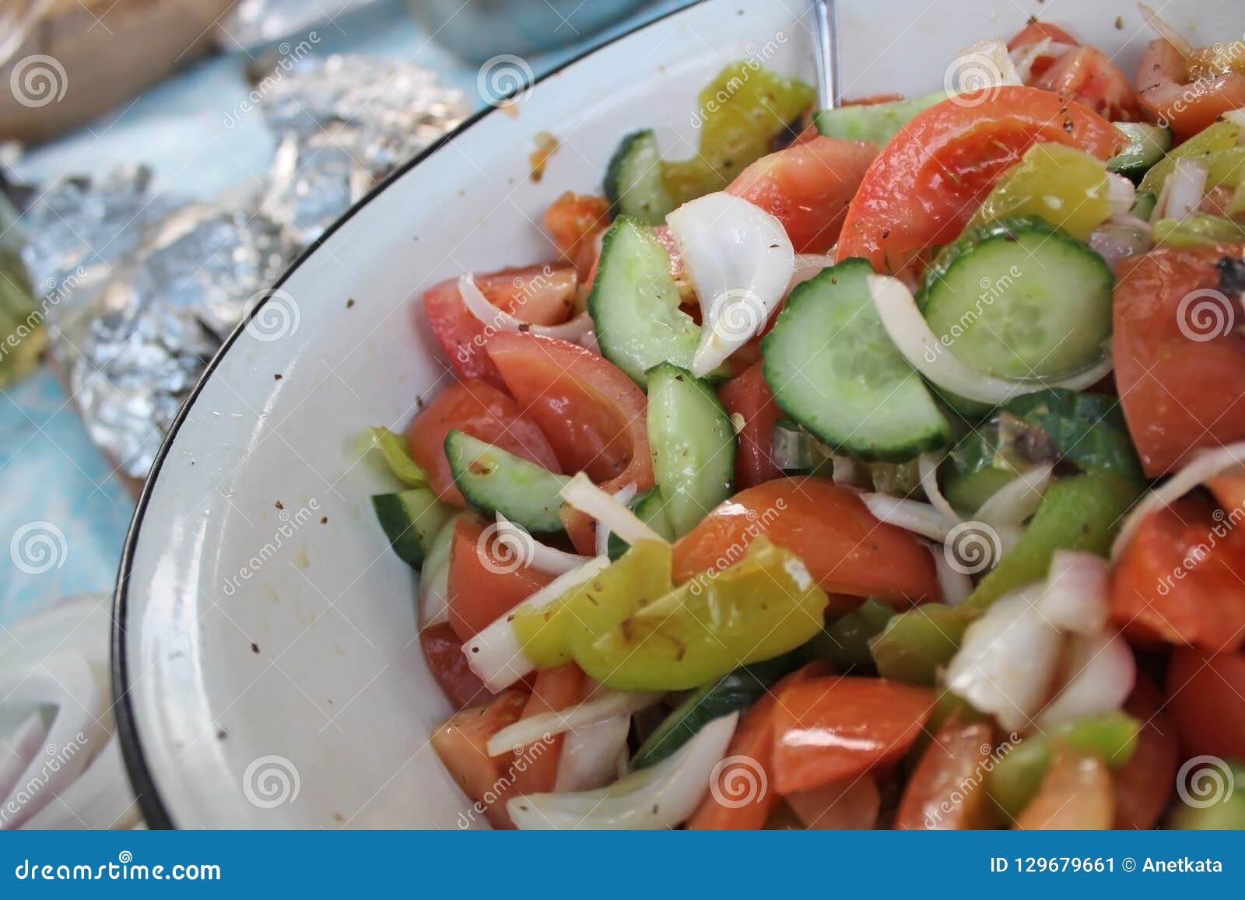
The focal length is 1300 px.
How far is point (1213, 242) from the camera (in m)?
0.241
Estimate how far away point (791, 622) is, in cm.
23.8
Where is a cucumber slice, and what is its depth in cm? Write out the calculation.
Location: (848, 371)
Edges: (794, 292), (908, 458)
Size in the image = √((908 − 794)² + (458 − 292)²) = 201 px
Physical size ≈ 3.8 cm
Depth = focal length × physical size ÷ size in the image = 1300 × 3.8 ÷ 201 = 24.6 cm
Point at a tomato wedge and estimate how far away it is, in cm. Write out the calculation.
Location: (956, 167)
Edges: (839, 239), (1074, 103)
Size in the image = √((1074 − 839)² + (239 − 103)²) = 272 px
Physical size ≈ 5.6 cm
Depth = focal length × physical size ÷ size in the image = 1300 × 5.6 ÷ 272 = 26.8 cm
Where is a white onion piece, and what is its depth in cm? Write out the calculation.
Location: (945, 362)
Edges: (873, 300), (1082, 390)
Size in the image = √((1082 − 873)² + (390 − 300)²) = 228 px
Physical size ≈ 4.3 cm
Depth = focal length × physical size ÷ size in the image = 1300 × 4.3 ÷ 228 = 24.5 cm
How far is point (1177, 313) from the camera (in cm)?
23.3
